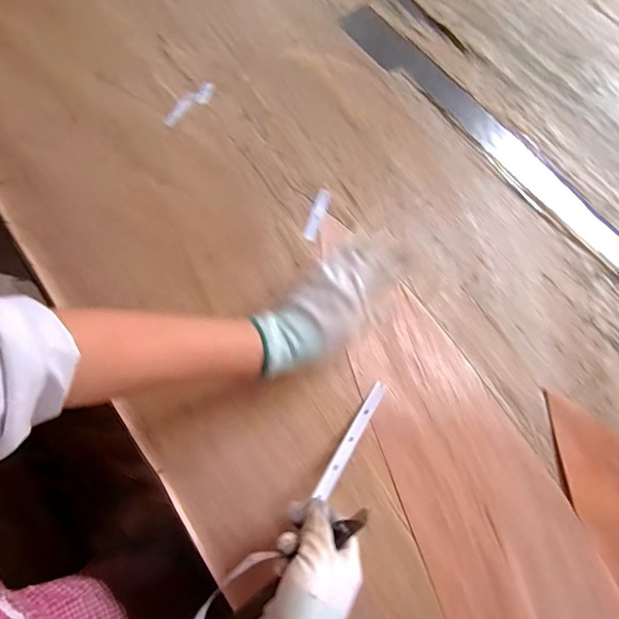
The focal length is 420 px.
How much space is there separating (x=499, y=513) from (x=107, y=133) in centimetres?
66.5

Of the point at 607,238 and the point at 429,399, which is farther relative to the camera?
the point at 607,238

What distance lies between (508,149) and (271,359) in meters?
0.416

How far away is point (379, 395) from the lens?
1.508ft

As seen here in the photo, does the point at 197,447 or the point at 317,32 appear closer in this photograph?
the point at 197,447

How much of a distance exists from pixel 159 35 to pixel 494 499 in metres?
0.756

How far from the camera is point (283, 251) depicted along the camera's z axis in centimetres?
50.1

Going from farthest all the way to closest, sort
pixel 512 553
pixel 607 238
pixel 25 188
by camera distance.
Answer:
1. pixel 25 188
2. pixel 607 238
3. pixel 512 553

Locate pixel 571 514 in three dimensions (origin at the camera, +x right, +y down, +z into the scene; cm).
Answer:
(27.3, 21.3, 43.8)

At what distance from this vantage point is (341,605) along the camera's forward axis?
34.6 centimetres

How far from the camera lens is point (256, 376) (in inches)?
15.10

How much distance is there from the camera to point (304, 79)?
57.1cm

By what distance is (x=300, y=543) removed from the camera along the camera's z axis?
1.232ft

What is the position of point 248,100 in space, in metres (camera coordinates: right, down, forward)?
(-0.079, -0.269, 0.543)

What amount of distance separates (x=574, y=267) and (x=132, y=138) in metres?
0.581

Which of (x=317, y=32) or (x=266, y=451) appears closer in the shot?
(x=266, y=451)

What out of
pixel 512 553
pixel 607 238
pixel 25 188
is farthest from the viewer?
pixel 25 188

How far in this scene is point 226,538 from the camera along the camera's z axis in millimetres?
440

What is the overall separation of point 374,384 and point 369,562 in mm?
178

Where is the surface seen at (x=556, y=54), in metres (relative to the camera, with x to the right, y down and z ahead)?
(0.348, -0.358, 0.591)

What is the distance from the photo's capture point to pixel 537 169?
0.532m

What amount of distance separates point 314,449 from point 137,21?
2.155 ft

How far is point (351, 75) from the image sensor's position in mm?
575
